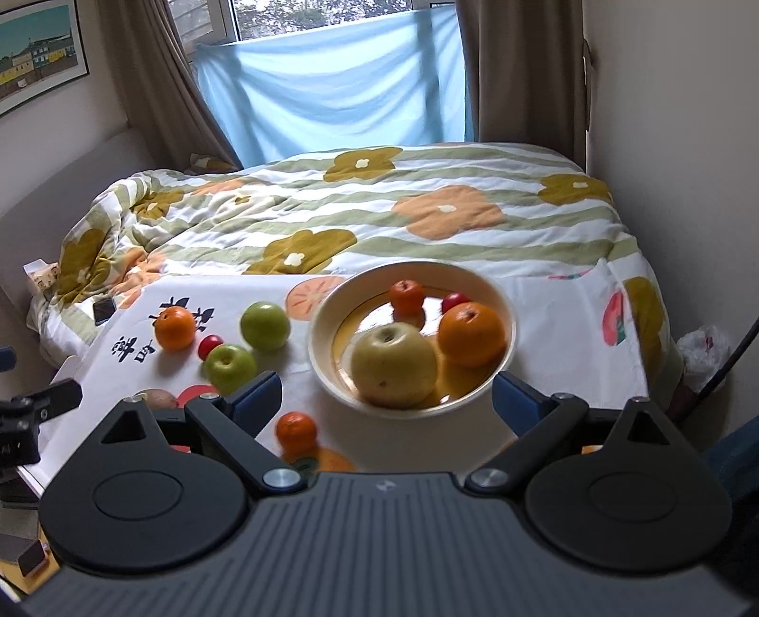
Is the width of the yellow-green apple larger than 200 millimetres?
no
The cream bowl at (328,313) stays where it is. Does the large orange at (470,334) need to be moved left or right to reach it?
left
